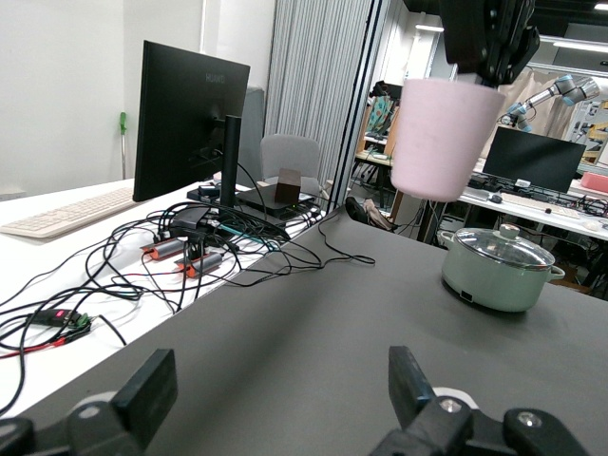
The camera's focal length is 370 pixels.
1. Need depth of the point at (91,419) from the camera. Use feet. Leave out the unit.
0.3
2. If I drew a straight line from the point at (322,218) to the point at (334,374), how long would it be? Use feet. Leave out the unit.
2.4
3. What's the range from the camera to the point at (99,267)? Use feet. Leave out the unit.
2.6
4. Range to the point at (334,374)? Use feet. Leave out the unit.
2.0
5. what depth is the point at (92,79) at
Use feet. Leave out the unit.
7.1
